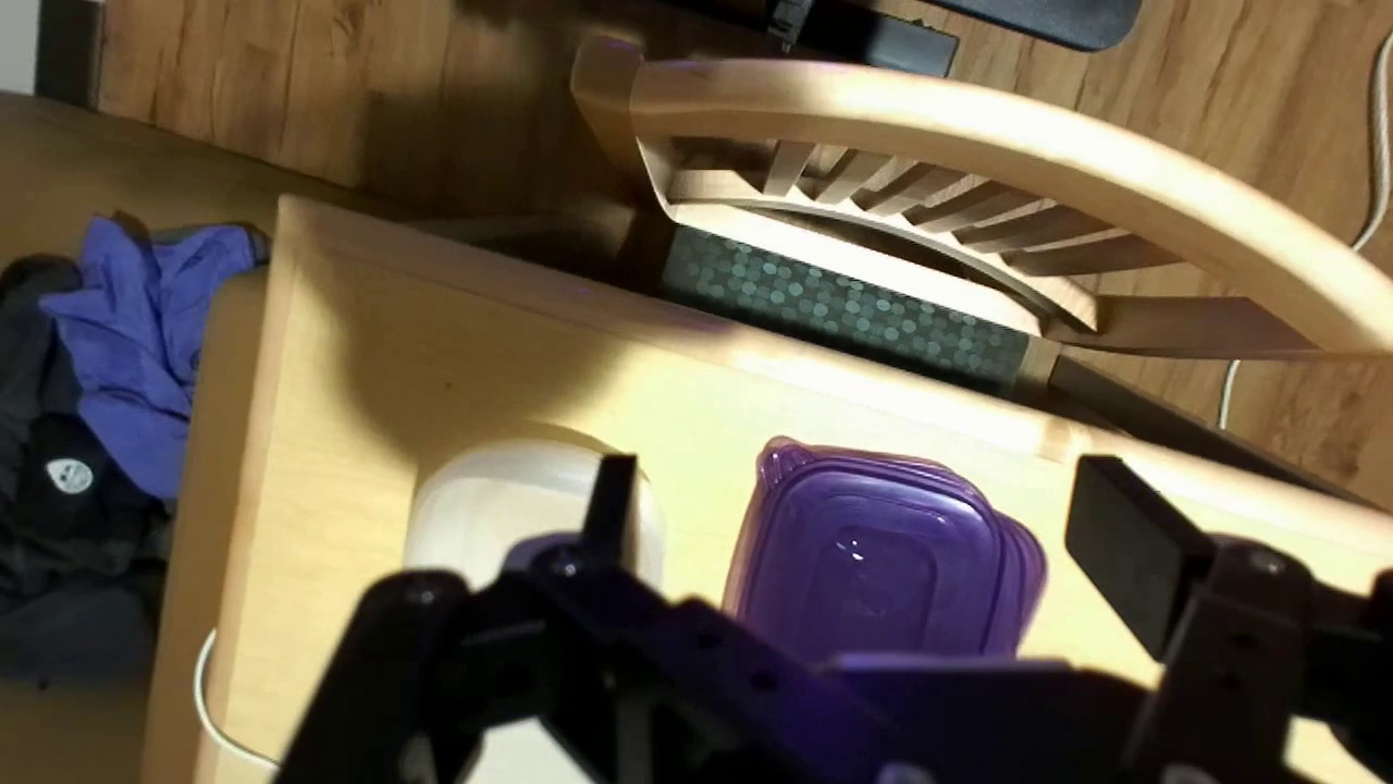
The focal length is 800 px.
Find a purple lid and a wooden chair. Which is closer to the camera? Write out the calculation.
Purple lid: pixel (871, 534), depth ≈ 51.1 cm
Wooden chair: pixel (979, 143), depth ≈ 38.5 cm
Depths: 38.5 < 51.1
Closer to the camera: wooden chair
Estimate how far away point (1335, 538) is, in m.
0.534
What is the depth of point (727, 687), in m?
0.084
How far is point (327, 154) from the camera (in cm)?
117.9
